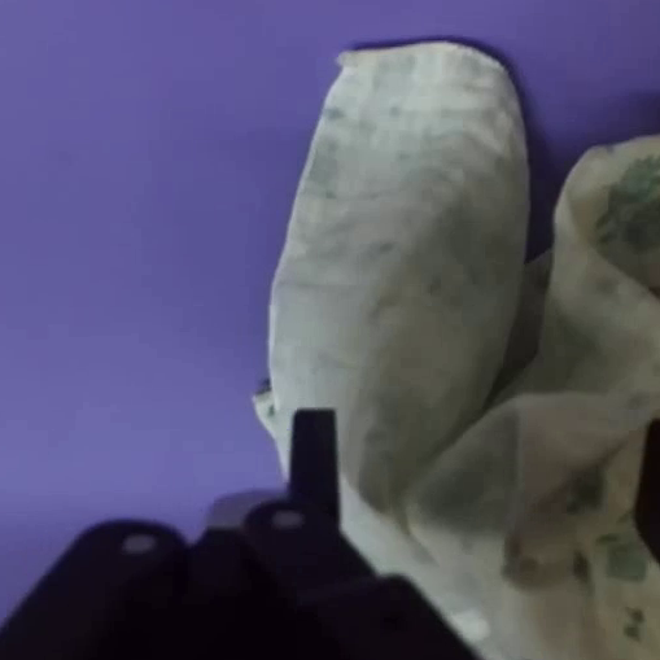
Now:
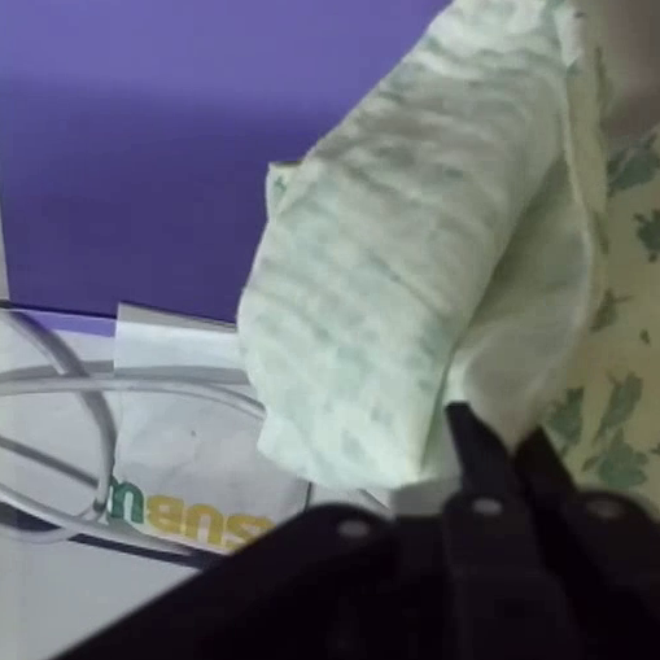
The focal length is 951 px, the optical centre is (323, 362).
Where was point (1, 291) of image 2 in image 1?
out of view
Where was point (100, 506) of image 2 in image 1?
out of view
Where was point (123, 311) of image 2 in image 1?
out of view
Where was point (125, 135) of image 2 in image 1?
hidden
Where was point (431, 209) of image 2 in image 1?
moved
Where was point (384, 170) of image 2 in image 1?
moved
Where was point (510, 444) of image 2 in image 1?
on the gripper
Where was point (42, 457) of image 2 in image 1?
out of view
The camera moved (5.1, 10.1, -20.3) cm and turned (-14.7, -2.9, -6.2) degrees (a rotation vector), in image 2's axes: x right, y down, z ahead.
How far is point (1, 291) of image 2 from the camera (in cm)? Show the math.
In image 1: out of view, so can't triangulate
Estimated depth: about 53.9 cm
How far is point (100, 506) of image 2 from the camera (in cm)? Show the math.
In image 1: out of view, so can't triangulate
Estimated depth: about 58.7 cm
